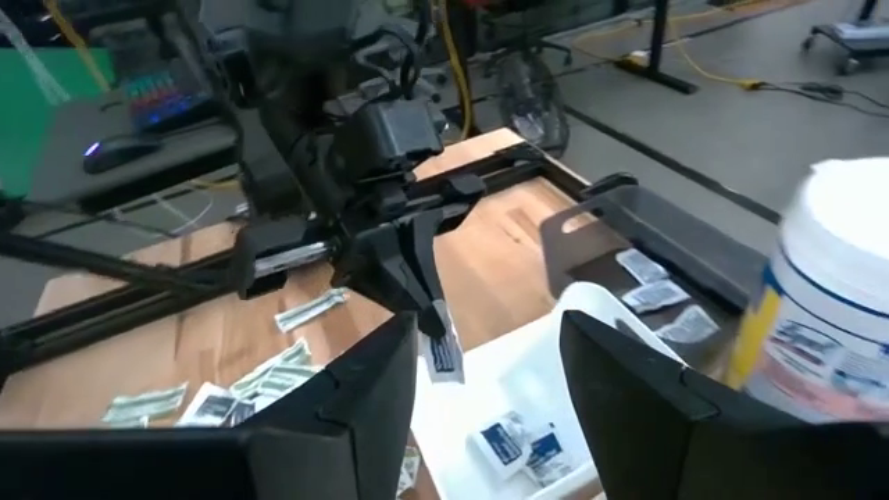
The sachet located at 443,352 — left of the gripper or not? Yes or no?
yes
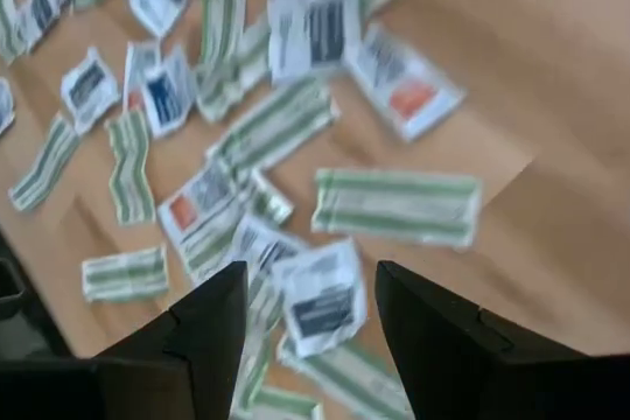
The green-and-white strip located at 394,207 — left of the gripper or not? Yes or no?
no
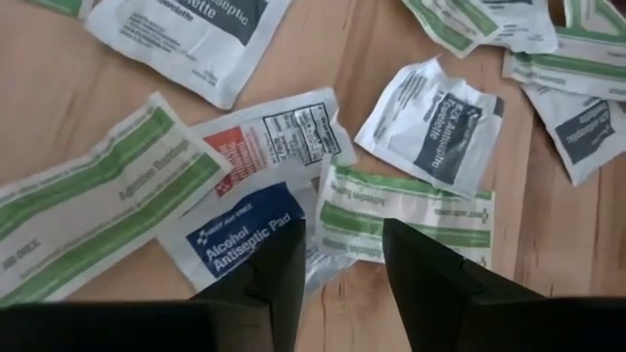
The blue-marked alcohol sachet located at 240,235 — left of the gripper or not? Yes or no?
yes
